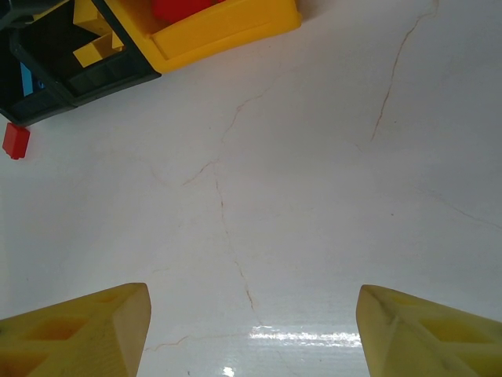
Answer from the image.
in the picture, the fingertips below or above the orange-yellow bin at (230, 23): Below
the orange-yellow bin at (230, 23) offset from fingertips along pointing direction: 15.5 centimetres
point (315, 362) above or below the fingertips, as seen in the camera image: Below
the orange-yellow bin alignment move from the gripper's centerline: Left by 1.5 centimetres, up by 7.8 centimetres
